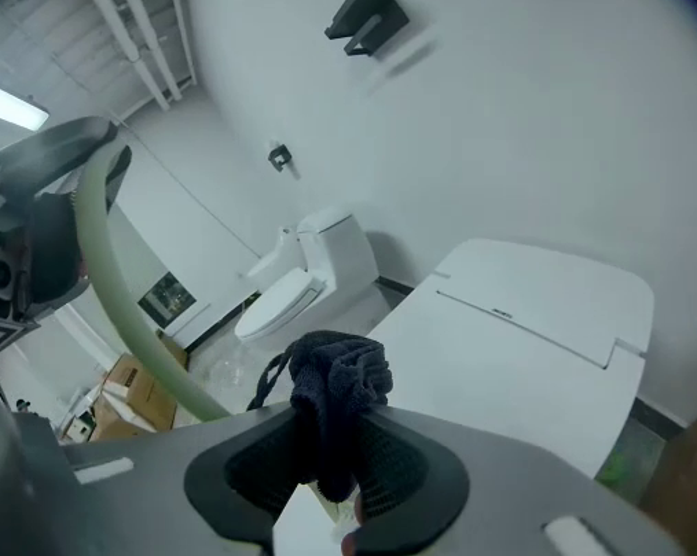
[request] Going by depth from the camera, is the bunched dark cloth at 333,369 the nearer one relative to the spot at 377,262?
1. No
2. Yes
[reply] 2. Yes
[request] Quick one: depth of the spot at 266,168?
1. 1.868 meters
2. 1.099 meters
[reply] 1. 1.868 meters
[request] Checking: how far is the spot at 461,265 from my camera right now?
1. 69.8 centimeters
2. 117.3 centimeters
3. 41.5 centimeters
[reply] 3. 41.5 centimeters
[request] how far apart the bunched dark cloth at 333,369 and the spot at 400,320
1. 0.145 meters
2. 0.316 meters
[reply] 2. 0.316 meters
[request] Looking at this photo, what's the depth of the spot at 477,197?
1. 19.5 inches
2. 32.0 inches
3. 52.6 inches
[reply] 1. 19.5 inches
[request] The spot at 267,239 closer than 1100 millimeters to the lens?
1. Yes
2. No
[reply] 2. No
